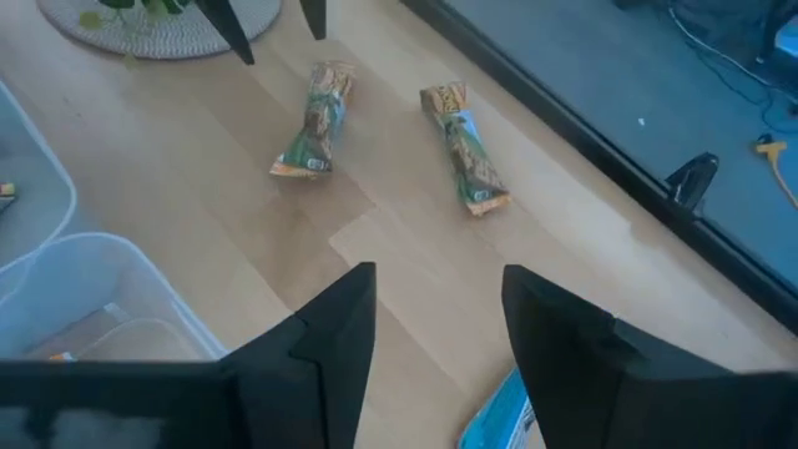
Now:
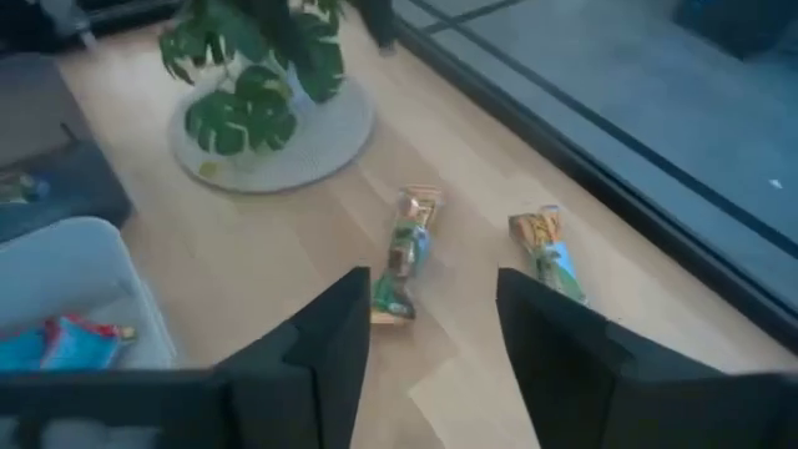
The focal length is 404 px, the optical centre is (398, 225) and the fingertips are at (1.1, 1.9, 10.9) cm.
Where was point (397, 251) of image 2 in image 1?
[313, 113]
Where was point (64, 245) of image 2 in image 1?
out of view
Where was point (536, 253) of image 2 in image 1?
[445, 120]
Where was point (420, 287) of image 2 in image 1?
[335, 147]
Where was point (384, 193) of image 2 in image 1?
[297, 66]
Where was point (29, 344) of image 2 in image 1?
out of view
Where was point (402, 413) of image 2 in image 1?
[324, 259]
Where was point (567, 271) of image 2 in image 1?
[472, 135]
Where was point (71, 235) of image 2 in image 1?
out of view
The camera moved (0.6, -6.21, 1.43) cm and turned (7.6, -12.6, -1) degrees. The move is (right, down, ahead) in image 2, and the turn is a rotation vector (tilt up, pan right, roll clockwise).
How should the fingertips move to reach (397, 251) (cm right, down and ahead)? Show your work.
Same point in image 1: (313, 113)
Lens distortion: small
Without the rotation = (313, 113) rotated by (-7.6, 12.6, 1) degrees = (406, 170)
Shift in y = 170 - 251 = -81 px
Pixels from centre = 170 - 225 = -55 px
Depth = (focal length * move down - pixels from centre * move ahead) / shift = (404 * (-6.21) - (-55) * 1.43) / (-81) = (-2508.84 - (-78.65)) / (-81) = -2430.19 / (-81) = 30.0 cm
Right of the camera = (x - centre x) * depth / focal length = (397 - 398) * 30.0 / 404 = -0.1 cm
Down from the camera = (y - centre y) * depth / focal length = (251 - 225) * 30.0 / 404 = 1.9 cm
From the fingertips = (right, down, depth) - fingertips = (-0.1, 1.9, 30.0) - (1.1, 1.9, 10.9) = (-1.2, 0.0, 19.1) cm
Between the fingers? no
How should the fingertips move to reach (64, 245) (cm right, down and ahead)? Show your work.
Same point in image 1: out of view, so can't triangulate
Estimated depth: about 23.4 cm
Right of the camera: about -19.6 cm
Down from the camera: about 1.2 cm
From the fingertips = (right, down, depth) - fingertips = (-19.6, 1.2, 23.4) - (1.1, 1.9, 10.9) = (-20.7, -0.7, 12.5) cm
Between the fingers? no
